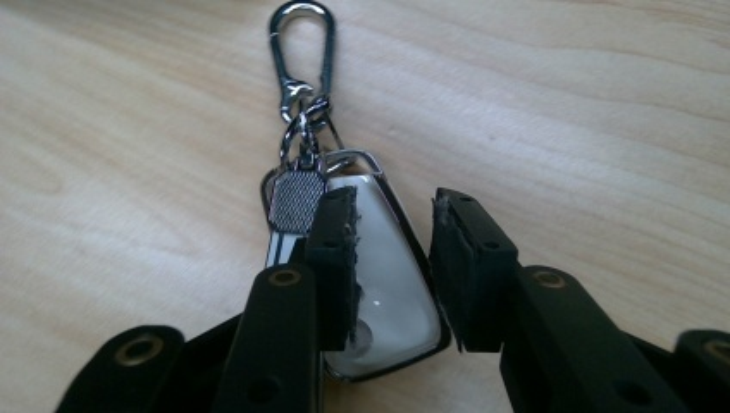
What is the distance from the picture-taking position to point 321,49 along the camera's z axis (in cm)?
12.4

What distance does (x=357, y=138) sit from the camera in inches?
4.86

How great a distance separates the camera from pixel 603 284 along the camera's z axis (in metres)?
0.12

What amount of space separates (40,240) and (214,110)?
7.0 cm

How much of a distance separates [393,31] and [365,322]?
93mm

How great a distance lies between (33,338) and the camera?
0.12m

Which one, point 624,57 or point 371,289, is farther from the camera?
point 624,57

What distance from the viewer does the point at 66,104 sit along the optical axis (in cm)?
12.2

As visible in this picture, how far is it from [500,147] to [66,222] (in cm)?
14.4

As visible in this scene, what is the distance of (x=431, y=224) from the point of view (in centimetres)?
11.9

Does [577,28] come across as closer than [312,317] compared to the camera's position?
No

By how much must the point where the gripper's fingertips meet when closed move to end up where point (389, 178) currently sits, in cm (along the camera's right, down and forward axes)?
(0.0, -1.6, 1.1)

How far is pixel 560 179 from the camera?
0.12m

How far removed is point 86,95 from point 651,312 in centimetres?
20.0

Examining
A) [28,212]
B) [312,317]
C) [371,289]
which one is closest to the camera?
[312,317]

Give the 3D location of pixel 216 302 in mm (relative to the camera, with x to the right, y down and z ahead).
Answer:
(-48, 31, 121)

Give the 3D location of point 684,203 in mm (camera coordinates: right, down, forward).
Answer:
(108, -1, 125)

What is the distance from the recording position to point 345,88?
0.12m

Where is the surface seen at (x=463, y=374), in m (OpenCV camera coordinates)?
(0.033, 0.055, 0.122)

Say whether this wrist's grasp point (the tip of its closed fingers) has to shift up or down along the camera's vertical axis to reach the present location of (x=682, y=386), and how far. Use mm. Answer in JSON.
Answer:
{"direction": "down", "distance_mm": 22}

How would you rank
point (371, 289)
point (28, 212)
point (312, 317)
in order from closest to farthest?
point (312, 317), point (371, 289), point (28, 212)

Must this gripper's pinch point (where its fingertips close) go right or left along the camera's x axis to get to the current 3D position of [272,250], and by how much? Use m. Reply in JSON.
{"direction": "left", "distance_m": 0.032}

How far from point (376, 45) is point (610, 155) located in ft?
0.28

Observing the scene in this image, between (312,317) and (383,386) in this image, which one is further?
(383,386)

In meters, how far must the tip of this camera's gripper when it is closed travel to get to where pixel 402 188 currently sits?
0.02

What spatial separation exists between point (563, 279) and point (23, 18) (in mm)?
175

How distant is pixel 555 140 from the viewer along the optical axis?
125 millimetres
